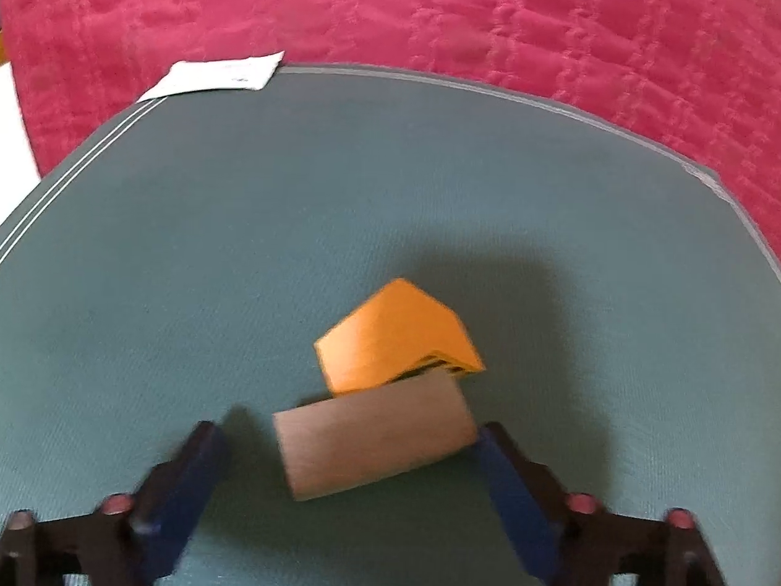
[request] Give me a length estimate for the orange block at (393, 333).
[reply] 2.1 inches
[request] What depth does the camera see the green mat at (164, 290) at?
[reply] 6.3 inches
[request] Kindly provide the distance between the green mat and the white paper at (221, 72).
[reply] 12.9 inches
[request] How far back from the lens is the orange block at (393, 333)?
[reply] 4.9 inches
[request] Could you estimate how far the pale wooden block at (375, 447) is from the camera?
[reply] 4.2 inches
